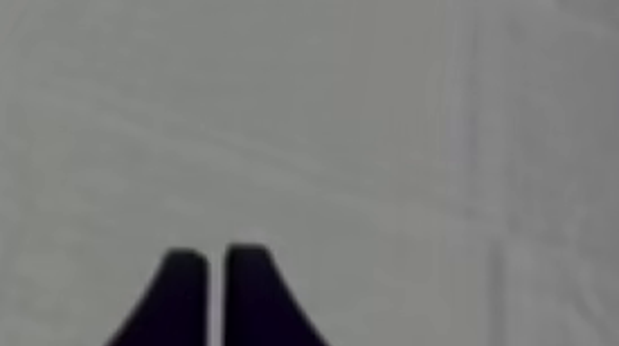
Input: Can you tell how far pixel column 145, row 241 is from the camera?
[A] 303 mm
[B] 626 mm
Output: [A] 303 mm
Input: In this picture, how far from the camera is pixel column 37, row 329?
[A] 558 mm
[B] 1150 mm
[C] 131 mm
[D] 270 mm
Output: [D] 270 mm
Input: Say the depth of pixel column 566, row 176.
[A] 129 mm
[B] 224 mm
[C] 390 mm
[D] 679 mm
Output: [C] 390 mm
